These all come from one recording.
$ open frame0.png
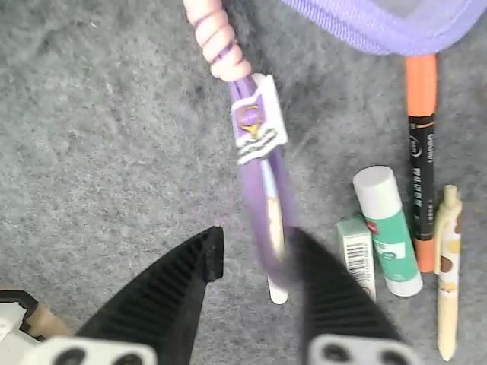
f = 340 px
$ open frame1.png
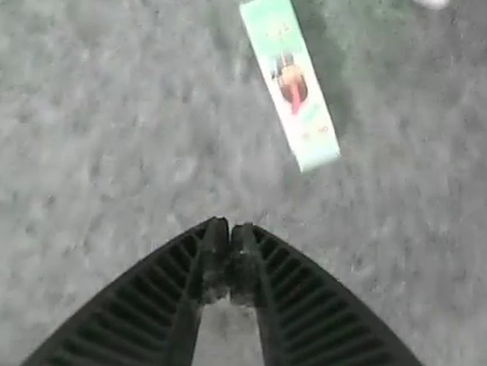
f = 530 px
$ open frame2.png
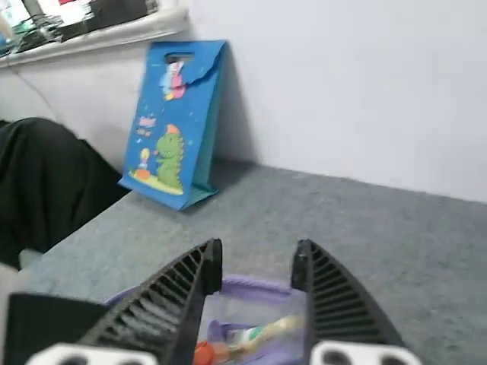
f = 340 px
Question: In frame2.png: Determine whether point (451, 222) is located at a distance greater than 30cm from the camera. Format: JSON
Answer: {"result": true}

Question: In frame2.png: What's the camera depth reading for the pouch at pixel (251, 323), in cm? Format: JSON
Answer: {"result_cm": 35.3}

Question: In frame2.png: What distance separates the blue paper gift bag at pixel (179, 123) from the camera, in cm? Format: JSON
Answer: {"result_cm": 56.0}

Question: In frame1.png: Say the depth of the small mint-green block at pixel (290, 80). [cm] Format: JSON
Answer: {"result_cm": 19.1}

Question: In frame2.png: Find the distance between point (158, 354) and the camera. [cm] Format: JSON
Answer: {"result_cm": 7.5}

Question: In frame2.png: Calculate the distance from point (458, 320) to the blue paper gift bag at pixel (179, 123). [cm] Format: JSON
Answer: {"result_cm": 45.2}

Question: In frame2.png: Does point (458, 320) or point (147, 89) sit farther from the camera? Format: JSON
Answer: {"result": "point (147, 89)"}

